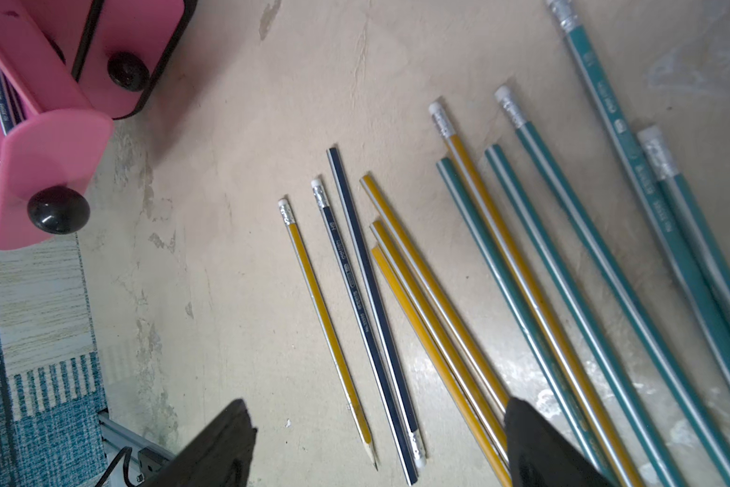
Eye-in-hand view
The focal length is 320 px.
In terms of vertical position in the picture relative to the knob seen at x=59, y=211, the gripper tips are further down.
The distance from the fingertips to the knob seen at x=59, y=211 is 252mm.
